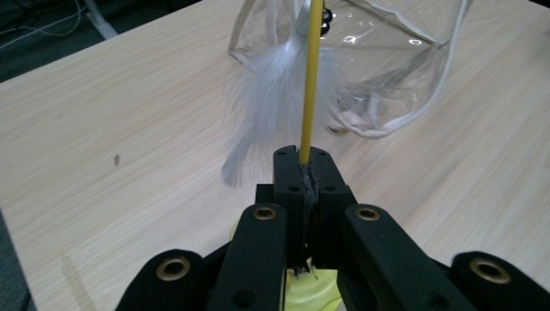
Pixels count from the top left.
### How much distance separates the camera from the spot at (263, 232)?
6.6 centimetres.

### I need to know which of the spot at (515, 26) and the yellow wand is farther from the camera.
The spot at (515, 26).

